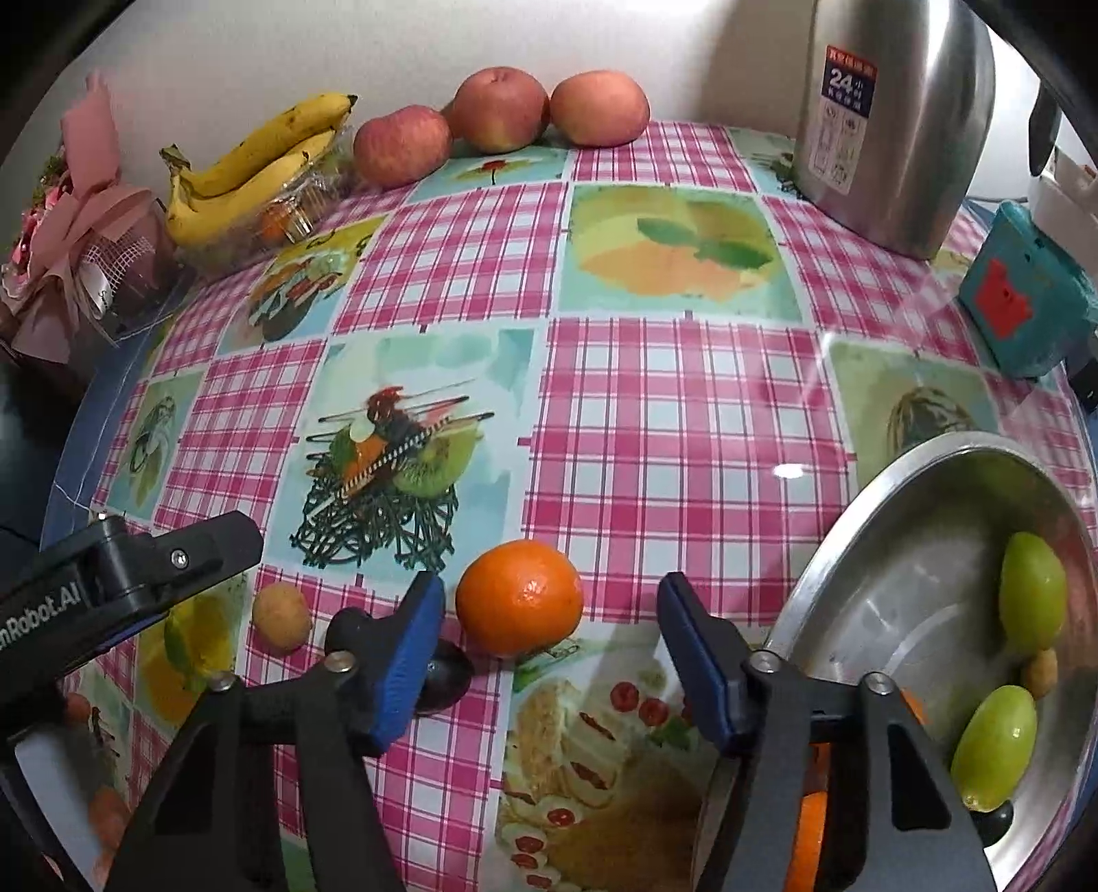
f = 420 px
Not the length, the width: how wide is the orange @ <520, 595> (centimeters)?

3.5 cm

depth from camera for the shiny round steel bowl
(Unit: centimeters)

11.1 cm

